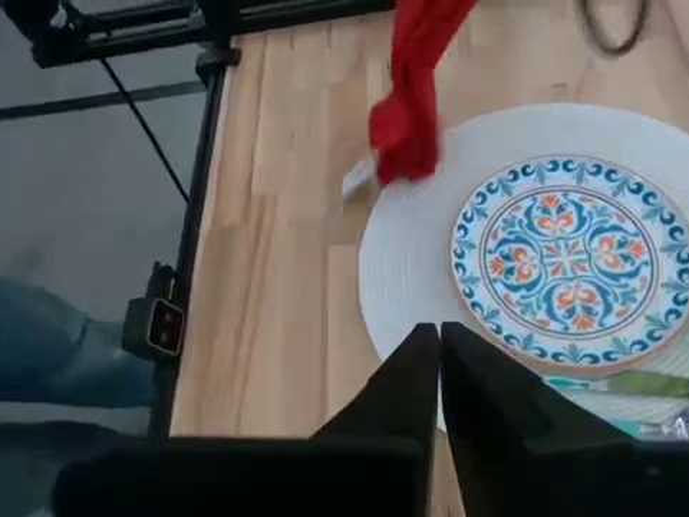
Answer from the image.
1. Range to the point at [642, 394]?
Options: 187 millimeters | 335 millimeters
335 millimeters
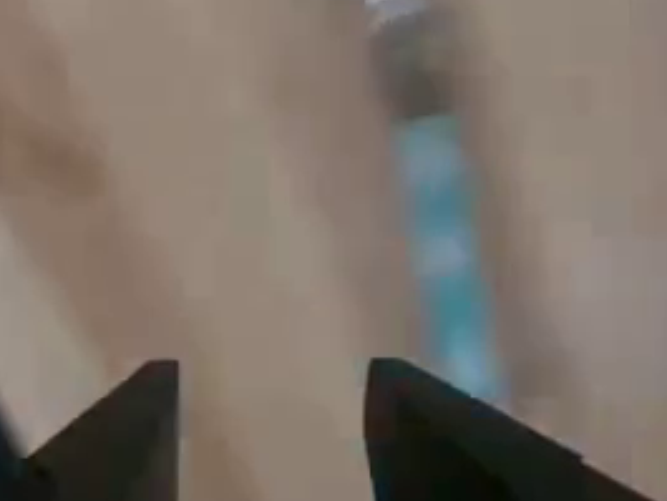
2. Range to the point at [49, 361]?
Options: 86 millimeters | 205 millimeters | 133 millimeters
205 millimeters
